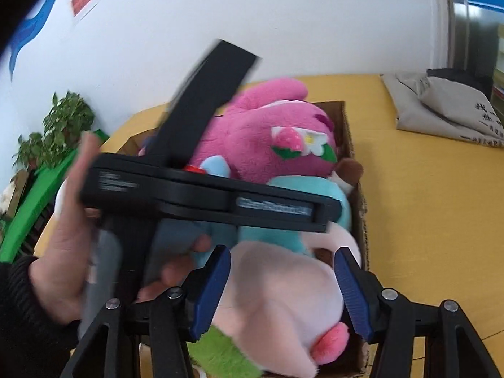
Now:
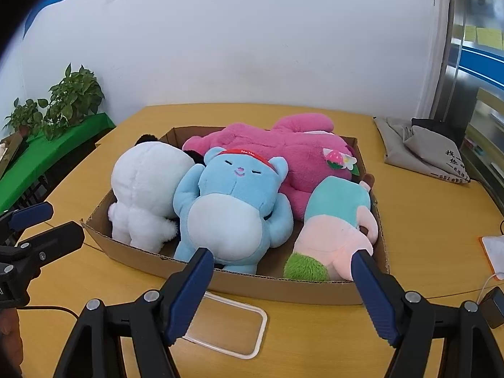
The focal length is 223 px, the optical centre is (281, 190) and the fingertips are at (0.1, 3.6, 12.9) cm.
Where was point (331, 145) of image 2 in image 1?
[286, 120]
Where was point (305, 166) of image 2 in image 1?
[252, 161]
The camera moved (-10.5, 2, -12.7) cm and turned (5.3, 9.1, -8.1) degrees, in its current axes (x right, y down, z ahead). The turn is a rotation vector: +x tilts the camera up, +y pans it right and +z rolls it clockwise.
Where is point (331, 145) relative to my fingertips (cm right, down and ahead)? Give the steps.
Match in image 1: (286, 120)
Lens distortion: small
Corrected for the turn = (286, 120) rotated by (-5.3, -9.1, 8.1) degrees = (259, 141)
Disparity in x = 259 - 331 = -72 px
Pixels from centre = 259 - 281 = -22 px
Depth = (focal length · move right - pixels from centre · move ahead) / disparity = (223 · (-10.5) - (-22) · (-12.7)) / (-72) = (-2341.5 - 279.4) / (-72) = -2620.9 / (-72) = 36.4 cm
Right of the camera ≈ 8.3 cm
Down from the camera ≈ -7.6 cm
Offset = (right, down, depth) - fingertips = (8.3, -7.6, 36.4) - (0.1, 3.6, 12.9) = (8.2, -11.2, 23.5) cm
Would the fingertips close on that exact spot? no
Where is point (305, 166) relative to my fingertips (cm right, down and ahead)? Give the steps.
Match in image 1: (252, 161)
Lens distortion: small
Corrected for the turn = (252, 161) rotated by (-5.3, -9.1, 8.1) degrees = (219, 175)
Disparity in x = 219 - 305 = -86 px
Pixels from centre = 219 - 281 = -62 px
Depth = (focal length · move right - pixels from centre · move ahead) / disparity = (223 · (-10.5) - (-62) · (-12.7)) / (-86) = (-2341.5 - 787.4) / (-86) = -3128.9 / (-86) = 36.4 cm
Right of the camera = (x - centre x) · depth / focal length = (305 - 281) · 36.4 / 223 = 3.9 cm
Down from the camera = (y - centre y) · depth / focal length = (166 - 190) · 36.4 / 223 = -3.9 cm
Offset = (right, down, depth) - fingertips = (3.9, -3.9, 36.4) - (0.1, 3.6, 12.9) = (3.8, -7.5, 23.5) cm
Would the fingertips close on that exact spot? no
